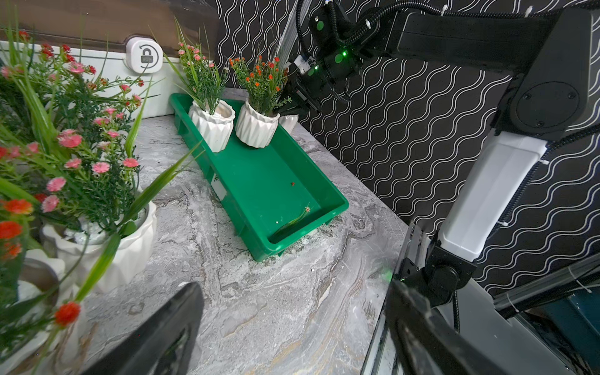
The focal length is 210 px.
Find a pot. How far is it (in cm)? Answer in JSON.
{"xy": [257, 127], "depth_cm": 47.6}
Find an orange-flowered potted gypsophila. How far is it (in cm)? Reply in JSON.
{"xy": [263, 78], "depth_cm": 44.5}
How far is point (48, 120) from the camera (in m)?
0.17
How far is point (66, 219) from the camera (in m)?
0.18
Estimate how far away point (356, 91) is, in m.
0.70
